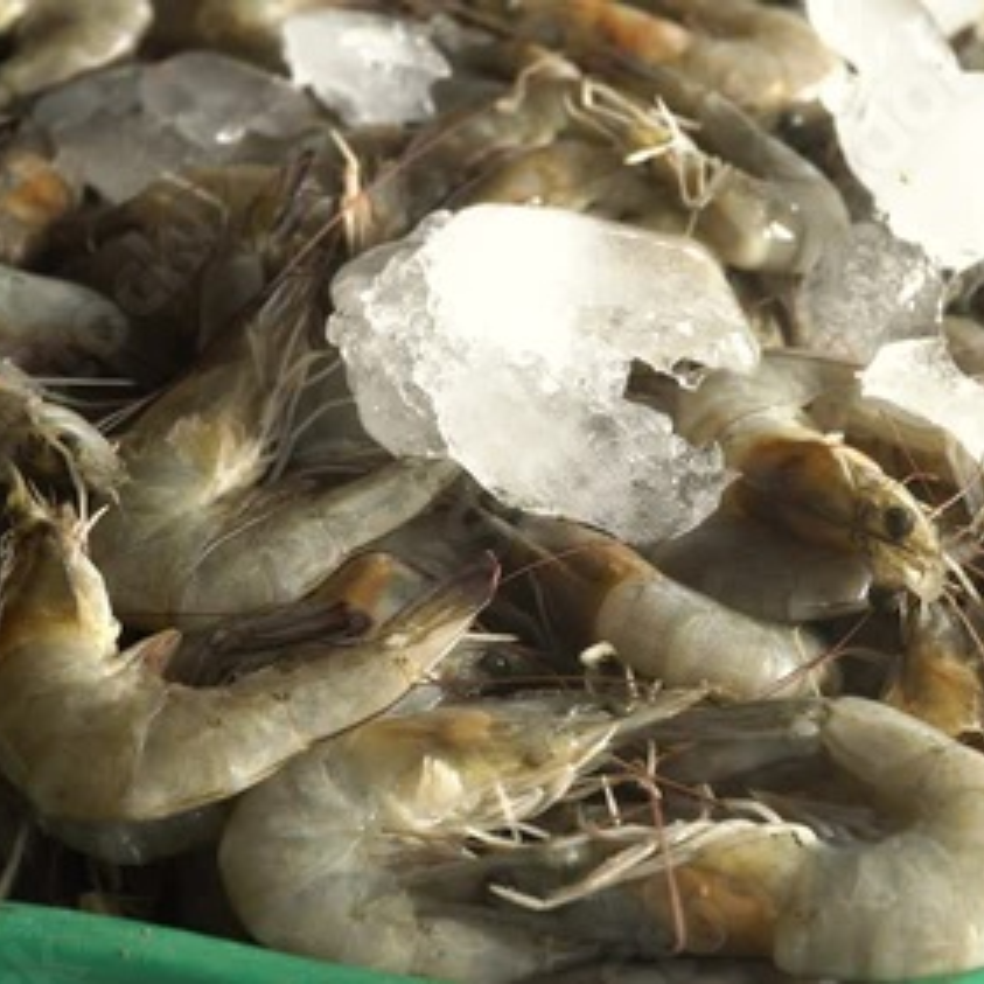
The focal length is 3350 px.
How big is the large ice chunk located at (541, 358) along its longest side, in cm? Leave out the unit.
7.8

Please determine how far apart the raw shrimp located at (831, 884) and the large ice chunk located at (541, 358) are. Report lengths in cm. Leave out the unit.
13.4

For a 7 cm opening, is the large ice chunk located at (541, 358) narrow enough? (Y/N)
Y

